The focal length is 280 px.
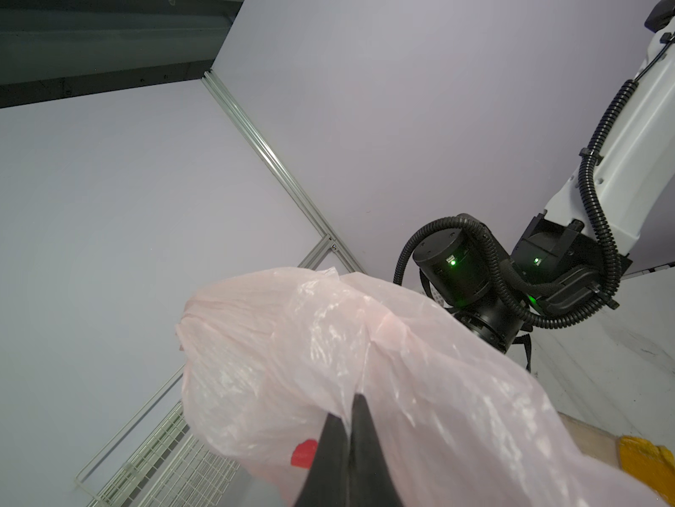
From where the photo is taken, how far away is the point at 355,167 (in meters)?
0.77

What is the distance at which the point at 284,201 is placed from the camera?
2.824ft

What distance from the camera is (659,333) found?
446mm

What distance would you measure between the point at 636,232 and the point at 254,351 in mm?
299

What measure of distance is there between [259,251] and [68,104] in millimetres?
446

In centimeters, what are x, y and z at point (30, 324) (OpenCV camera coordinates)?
(-44.5, 9.6, 43.7)

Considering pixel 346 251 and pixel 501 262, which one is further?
pixel 346 251

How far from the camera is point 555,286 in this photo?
0.754ft

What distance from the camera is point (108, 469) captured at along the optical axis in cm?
43.8

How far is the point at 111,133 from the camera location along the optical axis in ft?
1.98

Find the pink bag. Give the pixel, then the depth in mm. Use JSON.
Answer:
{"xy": [391, 351], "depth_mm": 99}

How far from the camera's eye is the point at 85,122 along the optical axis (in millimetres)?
578

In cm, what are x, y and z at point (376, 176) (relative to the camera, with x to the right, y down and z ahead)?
(10.5, -19.4, 75.9)

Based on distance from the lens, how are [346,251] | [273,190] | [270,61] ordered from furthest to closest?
1. [346,251]
2. [273,190]
3. [270,61]

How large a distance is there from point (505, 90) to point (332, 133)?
1.321 feet

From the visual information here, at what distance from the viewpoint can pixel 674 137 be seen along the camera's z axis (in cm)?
20.0

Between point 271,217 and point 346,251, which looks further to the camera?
point 346,251

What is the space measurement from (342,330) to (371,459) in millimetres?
45
